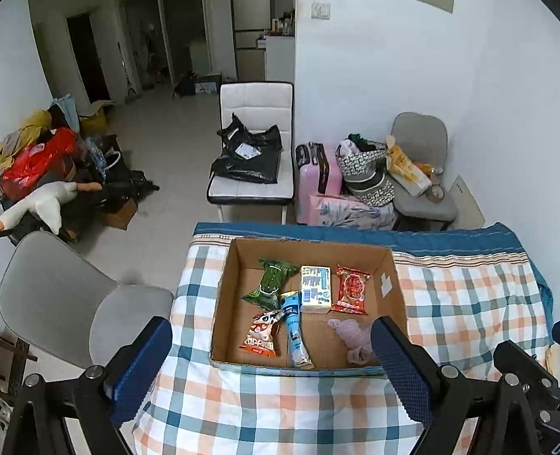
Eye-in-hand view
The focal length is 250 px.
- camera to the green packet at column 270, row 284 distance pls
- About 0.488 m
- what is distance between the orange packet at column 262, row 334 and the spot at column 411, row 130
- About 1.327 m
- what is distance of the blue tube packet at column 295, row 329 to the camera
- About 0.450 m
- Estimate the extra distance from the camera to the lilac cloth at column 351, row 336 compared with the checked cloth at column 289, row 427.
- About 0.085 m
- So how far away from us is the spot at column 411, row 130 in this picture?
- About 1.210 m
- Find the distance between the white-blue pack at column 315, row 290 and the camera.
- About 0.489 m
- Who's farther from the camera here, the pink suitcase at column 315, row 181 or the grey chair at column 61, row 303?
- The pink suitcase
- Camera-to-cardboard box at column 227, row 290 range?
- About 0.456 m
